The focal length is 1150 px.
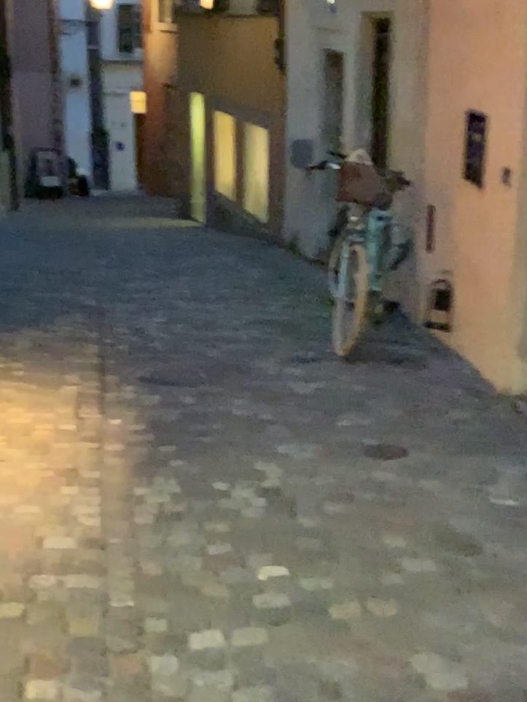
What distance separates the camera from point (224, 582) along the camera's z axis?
11.0 feet

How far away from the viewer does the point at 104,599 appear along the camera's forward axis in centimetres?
323

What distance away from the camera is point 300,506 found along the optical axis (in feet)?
13.1

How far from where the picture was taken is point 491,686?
270cm

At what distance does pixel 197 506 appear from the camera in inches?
157

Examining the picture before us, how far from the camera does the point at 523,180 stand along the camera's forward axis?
4896mm

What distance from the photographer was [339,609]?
315 centimetres
